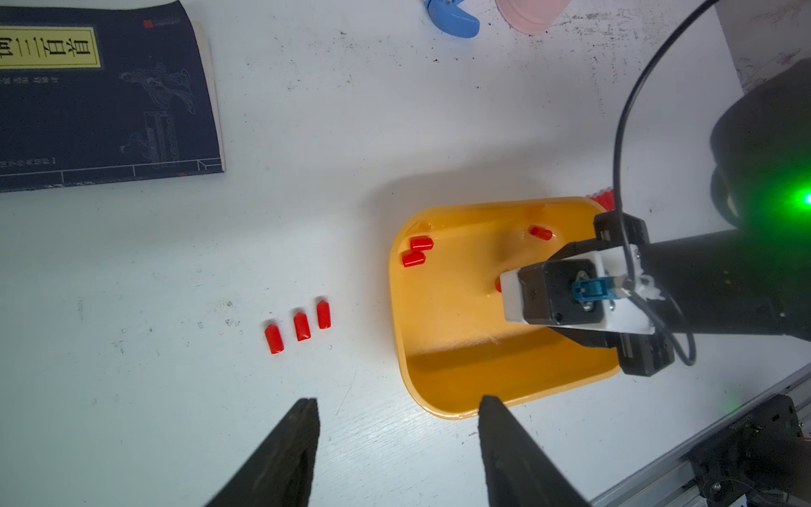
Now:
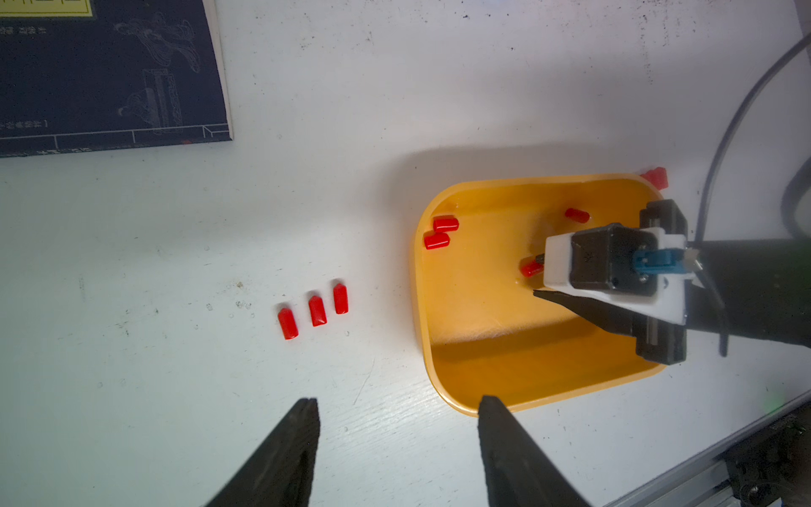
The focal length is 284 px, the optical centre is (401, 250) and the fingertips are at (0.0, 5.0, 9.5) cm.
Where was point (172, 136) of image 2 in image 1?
[169, 169]
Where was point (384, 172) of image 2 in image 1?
[364, 198]
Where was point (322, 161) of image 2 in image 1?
[306, 189]
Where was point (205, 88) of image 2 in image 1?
[200, 127]
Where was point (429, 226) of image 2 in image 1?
[406, 246]
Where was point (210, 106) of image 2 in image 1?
[204, 143]
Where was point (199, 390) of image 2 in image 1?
[190, 404]
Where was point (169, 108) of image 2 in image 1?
[167, 145]
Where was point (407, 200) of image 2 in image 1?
[385, 222]
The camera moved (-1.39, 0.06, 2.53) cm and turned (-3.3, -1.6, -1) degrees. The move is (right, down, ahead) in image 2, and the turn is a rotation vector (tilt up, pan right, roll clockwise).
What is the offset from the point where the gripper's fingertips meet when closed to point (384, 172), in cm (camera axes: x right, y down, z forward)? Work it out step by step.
Match in image 1: (364, 198)
Lens distortion: small, but non-square pixels can throw off triangulation
Estimated depth ≈ 26.7 cm
Right of the camera ≈ -1.6 cm
Down from the camera ≈ -6.8 cm
Offset = (right, down, depth) - fingertips = (-1.6, -6.8, 26.7) - (0.0, 5.0, 9.5) = (-1.6, -11.8, 17.2) cm
If I closed now, would that point be between the fingertips? no
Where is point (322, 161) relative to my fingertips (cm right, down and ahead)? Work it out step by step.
Match in image 1: (306, 189)
Lens distortion: small, but non-square pixels can throw off triangulation
Estimated depth ≈ 25.5 cm
Right of the camera ≈ -7.1 cm
Down from the camera ≈ -7.4 cm
Offset = (right, down, depth) - fingertips = (-7.1, -7.4, 25.5) - (0.0, 5.0, 9.5) = (-7.1, -12.4, 16.0) cm
If I closed now, would that point be between the fingertips? no
